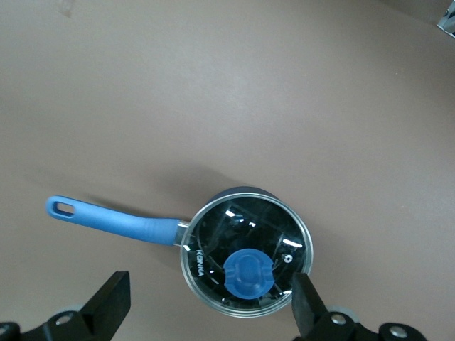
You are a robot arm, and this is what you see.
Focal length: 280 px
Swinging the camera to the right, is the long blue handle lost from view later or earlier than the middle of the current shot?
earlier
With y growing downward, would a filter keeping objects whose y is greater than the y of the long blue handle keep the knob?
yes
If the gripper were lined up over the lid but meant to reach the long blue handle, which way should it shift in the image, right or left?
left
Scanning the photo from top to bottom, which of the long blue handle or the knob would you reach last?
the knob
